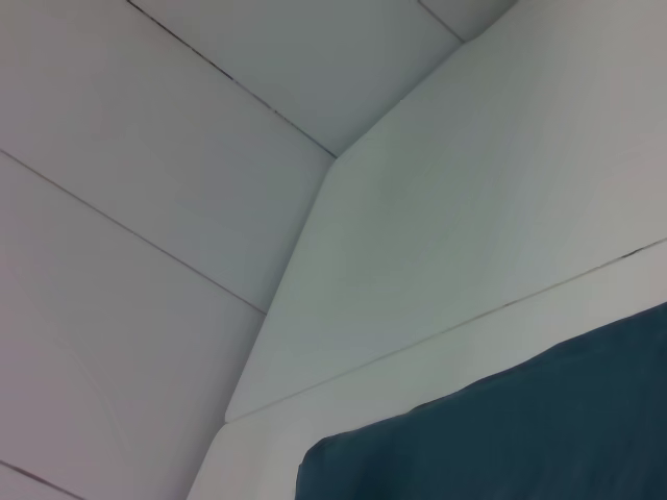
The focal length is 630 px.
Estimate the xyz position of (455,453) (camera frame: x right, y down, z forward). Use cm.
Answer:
(8.5, 14.8, 46.6)

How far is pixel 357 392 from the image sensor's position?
0.647 m

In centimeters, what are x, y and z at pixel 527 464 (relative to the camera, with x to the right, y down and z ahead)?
(11.9, 13.4, 40.3)

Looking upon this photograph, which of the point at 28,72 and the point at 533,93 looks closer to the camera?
the point at 533,93

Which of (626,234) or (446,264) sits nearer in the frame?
(626,234)

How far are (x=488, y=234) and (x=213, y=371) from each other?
1.849ft

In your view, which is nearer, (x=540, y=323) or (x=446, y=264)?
(x=540, y=323)

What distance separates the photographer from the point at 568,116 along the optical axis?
61.8 cm

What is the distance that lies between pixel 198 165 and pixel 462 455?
798 mm

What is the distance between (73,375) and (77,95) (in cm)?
44.8

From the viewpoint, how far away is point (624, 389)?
372 millimetres

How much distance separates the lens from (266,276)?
1.133 metres

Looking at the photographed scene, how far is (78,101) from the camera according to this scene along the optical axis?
1022mm

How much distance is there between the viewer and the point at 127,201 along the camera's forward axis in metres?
1.021

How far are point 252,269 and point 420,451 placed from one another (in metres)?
0.669

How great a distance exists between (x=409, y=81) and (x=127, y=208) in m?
0.530

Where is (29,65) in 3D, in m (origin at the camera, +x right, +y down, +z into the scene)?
(-0.483, -0.292, 0.994)

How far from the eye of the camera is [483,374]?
49.5 centimetres

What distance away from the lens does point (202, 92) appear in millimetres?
1157

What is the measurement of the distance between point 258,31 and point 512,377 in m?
0.829

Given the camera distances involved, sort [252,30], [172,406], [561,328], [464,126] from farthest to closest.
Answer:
[252,30], [172,406], [464,126], [561,328]

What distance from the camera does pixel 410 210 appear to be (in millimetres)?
816

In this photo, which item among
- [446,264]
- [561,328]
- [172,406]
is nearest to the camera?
[561,328]
